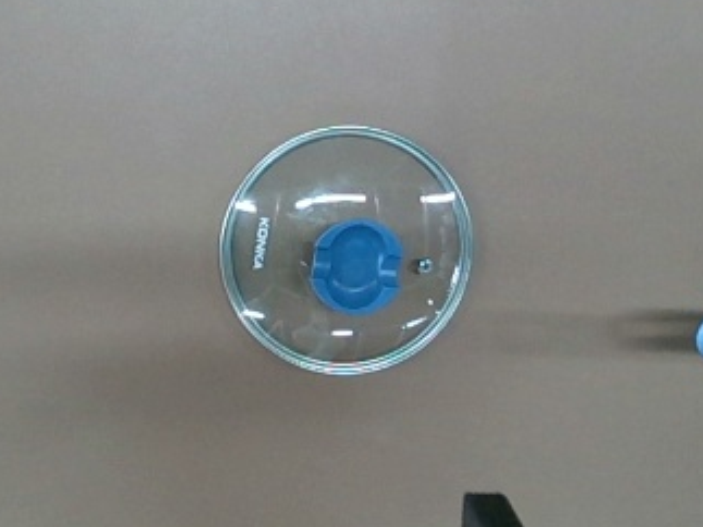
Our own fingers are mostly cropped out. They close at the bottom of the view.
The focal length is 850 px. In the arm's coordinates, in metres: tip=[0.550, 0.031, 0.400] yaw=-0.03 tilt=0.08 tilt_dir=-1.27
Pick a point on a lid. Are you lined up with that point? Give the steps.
Lid: pixel (344, 253)
Spot straight below the gripper: (237, 181)
Error right in the picture ≈ 0.067 m
Error up in the picture ≈ -0.041 m
Picture right, in the arm's axes = (cos(yaw), sin(yaw)) = (cos(-0.03), sin(-0.03)) = (1.000, -0.030)
Picture up, in the arm's axes = (-sin(yaw), cos(yaw)) = (0.030, 1.000)
Move = error right * picture right + error up * picture up = 0.067 * (1.000, -0.030) + (-0.041) * (0.030, 1.000) = (0.066, -0.043) m
New position = tip + move = (0.550, 0.031) + (0.066, -0.043) = (0.616, -0.012) m
Distance to move = sqrt(0.066^2 + (-0.043)^2) = 0.079 m
Lined up (within 0.02 m)? 0.079 >= 0.02, so no
